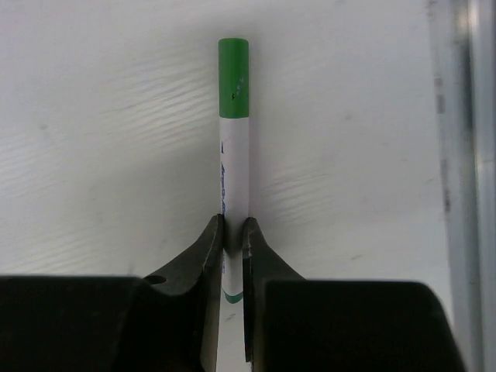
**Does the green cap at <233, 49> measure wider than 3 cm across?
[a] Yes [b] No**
[b]

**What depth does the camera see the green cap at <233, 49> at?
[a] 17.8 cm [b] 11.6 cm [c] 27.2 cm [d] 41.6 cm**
[b]

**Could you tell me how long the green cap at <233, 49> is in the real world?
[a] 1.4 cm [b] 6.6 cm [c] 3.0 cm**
[c]

